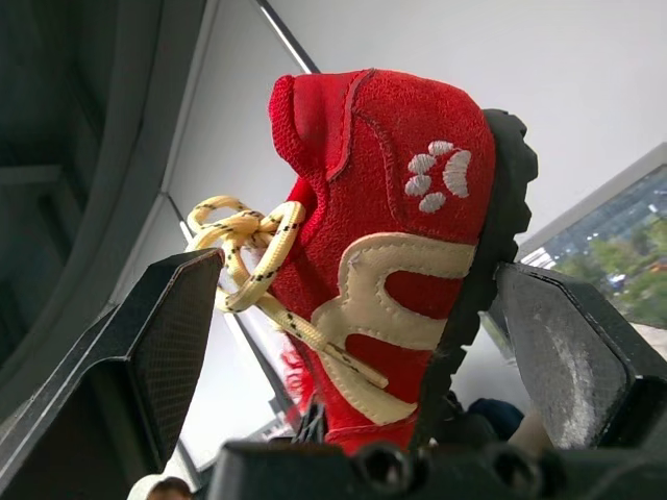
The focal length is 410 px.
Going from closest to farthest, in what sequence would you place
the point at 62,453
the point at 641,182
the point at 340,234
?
the point at 62,453
the point at 340,234
the point at 641,182

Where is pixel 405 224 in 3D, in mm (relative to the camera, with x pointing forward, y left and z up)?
(102, -18, 7)

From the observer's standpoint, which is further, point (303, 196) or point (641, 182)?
point (641, 182)

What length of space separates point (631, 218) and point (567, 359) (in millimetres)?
907

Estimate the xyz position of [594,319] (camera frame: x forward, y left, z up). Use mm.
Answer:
(70, -46, -12)

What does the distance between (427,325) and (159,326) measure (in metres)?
0.072

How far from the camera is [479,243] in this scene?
0.348 ft

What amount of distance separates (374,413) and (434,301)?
39 millimetres

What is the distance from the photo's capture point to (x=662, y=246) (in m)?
0.768

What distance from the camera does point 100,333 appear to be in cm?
6.5

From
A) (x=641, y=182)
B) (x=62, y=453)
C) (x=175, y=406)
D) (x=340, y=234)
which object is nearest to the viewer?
(x=62, y=453)

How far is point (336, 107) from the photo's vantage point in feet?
0.331

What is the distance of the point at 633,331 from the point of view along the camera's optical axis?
68mm

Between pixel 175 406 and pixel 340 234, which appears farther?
pixel 340 234

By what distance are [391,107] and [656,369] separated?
7.4 centimetres

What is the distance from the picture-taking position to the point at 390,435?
0.124 metres

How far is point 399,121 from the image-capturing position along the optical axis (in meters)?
0.098

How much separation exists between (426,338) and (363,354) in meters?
0.019

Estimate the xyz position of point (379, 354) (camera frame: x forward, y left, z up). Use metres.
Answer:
(0.117, -0.013, -0.030)

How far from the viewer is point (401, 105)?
9.9 cm

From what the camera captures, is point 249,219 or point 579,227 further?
point 579,227

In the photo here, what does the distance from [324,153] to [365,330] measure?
0.162 ft

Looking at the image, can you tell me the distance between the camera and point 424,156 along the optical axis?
9.9 cm
